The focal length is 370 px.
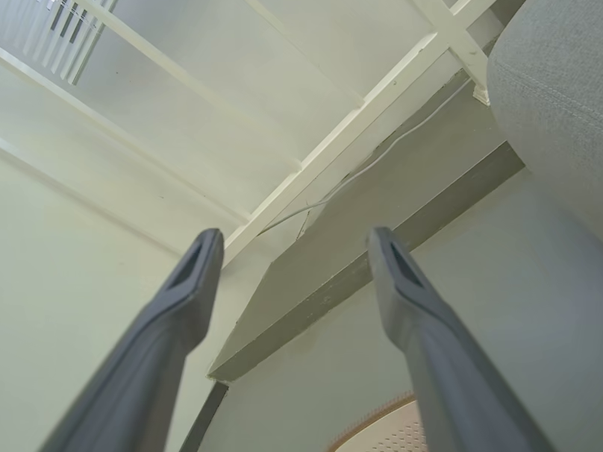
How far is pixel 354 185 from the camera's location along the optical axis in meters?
0.99

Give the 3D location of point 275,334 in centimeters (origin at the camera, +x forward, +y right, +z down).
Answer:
(94.6, -6.8, 27.8)

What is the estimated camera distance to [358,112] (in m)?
0.75

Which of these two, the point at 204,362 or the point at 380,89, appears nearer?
the point at 380,89

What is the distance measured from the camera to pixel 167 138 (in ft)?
3.26

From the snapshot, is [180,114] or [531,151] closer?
[531,151]

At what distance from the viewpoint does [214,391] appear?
3.464 feet

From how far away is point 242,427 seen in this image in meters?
0.91

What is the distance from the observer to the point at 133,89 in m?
0.91

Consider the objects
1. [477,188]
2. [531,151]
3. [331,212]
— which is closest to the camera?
[531,151]

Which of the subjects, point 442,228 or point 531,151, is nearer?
point 531,151

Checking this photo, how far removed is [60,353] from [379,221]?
2.679 feet

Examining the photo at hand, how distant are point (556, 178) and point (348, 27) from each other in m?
0.68

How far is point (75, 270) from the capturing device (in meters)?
0.87

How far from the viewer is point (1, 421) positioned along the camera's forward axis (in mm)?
784

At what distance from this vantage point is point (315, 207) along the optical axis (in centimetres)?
110.9

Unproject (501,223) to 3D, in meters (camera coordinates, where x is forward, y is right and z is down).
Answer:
(0.656, 0.351, -0.005)

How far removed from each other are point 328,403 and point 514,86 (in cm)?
64.7

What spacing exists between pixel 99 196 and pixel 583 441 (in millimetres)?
1000

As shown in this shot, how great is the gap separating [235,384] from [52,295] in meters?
0.54

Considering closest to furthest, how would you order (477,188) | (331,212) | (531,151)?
(531,151) < (477,188) < (331,212)

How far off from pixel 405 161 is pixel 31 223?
0.90m

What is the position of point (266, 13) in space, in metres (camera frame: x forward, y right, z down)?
(0.639, -0.063, -0.388)
